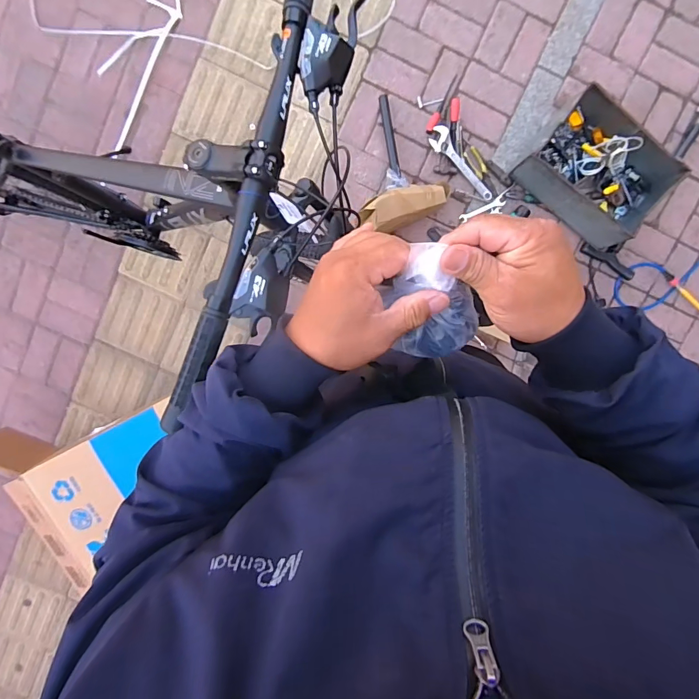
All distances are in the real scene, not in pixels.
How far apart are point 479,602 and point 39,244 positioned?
163.0cm

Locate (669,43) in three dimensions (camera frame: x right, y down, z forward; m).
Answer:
(0.985, -0.941, 1.259)

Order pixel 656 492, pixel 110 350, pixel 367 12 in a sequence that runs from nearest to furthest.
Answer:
pixel 656 492 < pixel 367 12 < pixel 110 350

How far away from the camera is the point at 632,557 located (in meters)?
0.222

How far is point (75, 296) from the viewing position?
1.389m

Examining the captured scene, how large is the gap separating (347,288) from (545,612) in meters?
0.223

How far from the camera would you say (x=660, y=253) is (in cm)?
136.9

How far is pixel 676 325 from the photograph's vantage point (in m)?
1.417

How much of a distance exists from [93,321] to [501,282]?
149.0 cm

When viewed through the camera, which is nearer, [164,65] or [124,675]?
[124,675]

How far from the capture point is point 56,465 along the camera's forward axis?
122.3 centimetres

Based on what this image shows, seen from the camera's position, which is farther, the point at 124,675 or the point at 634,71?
the point at 634,71

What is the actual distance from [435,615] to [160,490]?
24.6cm

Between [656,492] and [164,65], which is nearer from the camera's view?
[656,492]

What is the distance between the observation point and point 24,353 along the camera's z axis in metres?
1.427

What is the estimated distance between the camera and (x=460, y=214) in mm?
1371

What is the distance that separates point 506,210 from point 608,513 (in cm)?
127.9

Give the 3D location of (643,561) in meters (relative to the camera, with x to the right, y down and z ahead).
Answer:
(0.157, 0.114, 0.219)

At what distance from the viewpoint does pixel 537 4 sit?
125.6cm

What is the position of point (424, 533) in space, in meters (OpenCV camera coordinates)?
(0.041, 0.102, 0.226)

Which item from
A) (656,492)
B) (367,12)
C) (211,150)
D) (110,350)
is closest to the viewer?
(656,492)

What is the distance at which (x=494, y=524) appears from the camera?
0.761ft

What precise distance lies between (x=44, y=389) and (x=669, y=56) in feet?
7.621
